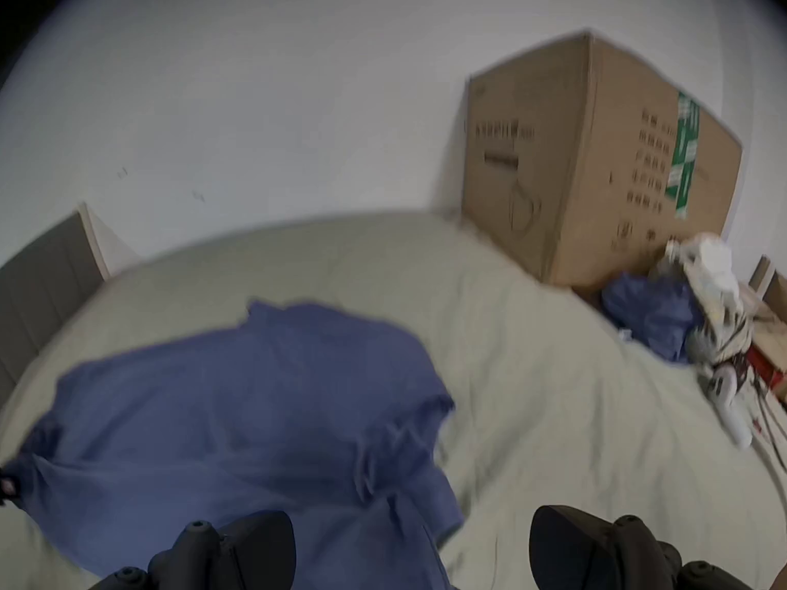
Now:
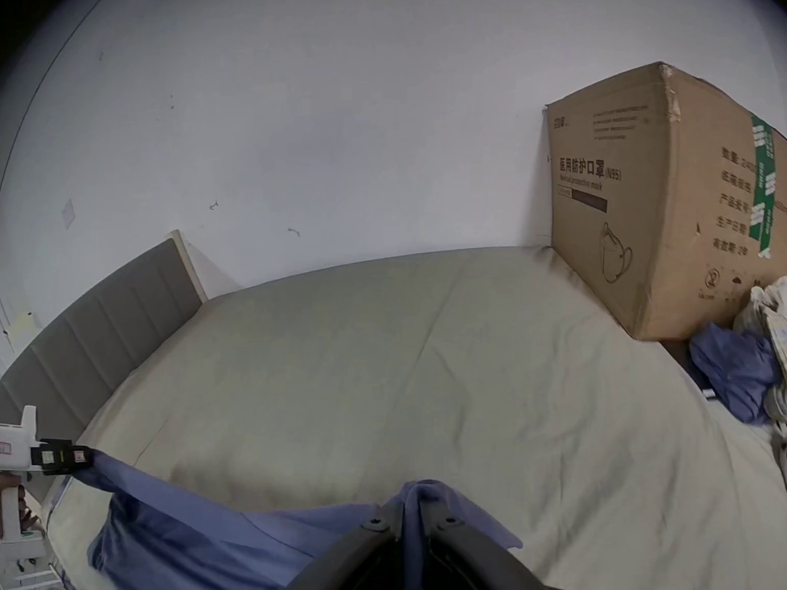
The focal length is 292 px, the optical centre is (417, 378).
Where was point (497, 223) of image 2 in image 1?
[407, 187]
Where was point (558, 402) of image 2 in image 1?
[464, 339]
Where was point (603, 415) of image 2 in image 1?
[514, 350]
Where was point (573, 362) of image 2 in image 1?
[479, 304]
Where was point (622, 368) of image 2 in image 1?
[531, 310]
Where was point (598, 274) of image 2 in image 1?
[507, 230]
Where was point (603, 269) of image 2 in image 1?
[512, 224]
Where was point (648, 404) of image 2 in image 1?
[560, 341]
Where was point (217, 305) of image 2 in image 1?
[119, 280]
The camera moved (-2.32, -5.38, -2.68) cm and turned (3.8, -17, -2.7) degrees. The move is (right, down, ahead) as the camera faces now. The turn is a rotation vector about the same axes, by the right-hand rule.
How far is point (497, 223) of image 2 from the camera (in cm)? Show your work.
Same point in image 1: (407, 187)
Lens distortion: too large to triangulate
Estimated depth ~ 88.5 cm
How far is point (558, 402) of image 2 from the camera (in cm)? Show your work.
Same point in image 1: (464, 339)
Lens distortion: too large to triangulate
Estimated depth ~ 36.4 cm
